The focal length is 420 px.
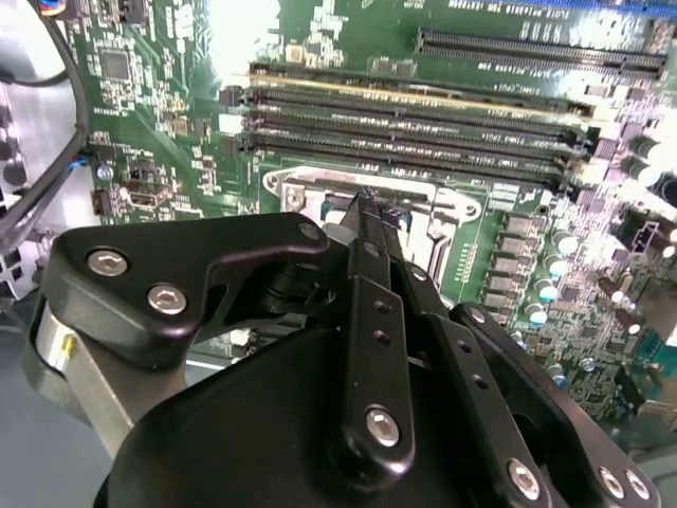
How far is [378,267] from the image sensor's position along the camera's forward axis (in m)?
0.112

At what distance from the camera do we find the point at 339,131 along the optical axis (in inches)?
7.26

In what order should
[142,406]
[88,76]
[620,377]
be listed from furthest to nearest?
1. [620,377]
2. [88,76]
3. [142,406]

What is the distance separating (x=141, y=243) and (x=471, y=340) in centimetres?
7.4

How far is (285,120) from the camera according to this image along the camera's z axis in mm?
185

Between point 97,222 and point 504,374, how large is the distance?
23.7 cm

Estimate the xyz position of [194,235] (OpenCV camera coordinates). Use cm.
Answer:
(-3.0, -0.4, 9.0)

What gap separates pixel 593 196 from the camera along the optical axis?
0.184 m

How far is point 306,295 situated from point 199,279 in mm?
37

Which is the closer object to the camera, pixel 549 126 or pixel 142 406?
pixel 142 406

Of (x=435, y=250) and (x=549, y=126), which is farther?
(x=435, y=250)

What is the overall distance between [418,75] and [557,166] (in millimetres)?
69

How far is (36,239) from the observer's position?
253 millimetres

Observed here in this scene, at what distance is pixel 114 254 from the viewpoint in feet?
0.245

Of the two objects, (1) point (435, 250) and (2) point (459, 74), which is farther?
(1) point (435, 250)

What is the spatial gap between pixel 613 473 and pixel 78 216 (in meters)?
0.272

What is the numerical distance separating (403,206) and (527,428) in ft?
0.386

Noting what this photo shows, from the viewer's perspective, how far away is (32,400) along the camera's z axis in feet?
0.734

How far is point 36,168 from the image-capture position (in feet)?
0.769

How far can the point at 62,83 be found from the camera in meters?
0.206

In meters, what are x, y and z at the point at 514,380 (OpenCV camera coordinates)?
(0.043, 0.031, 0.101)

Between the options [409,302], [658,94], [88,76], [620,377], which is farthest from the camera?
[620,377]

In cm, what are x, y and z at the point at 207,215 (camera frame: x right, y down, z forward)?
(-6.7, -1.9, 21.7)
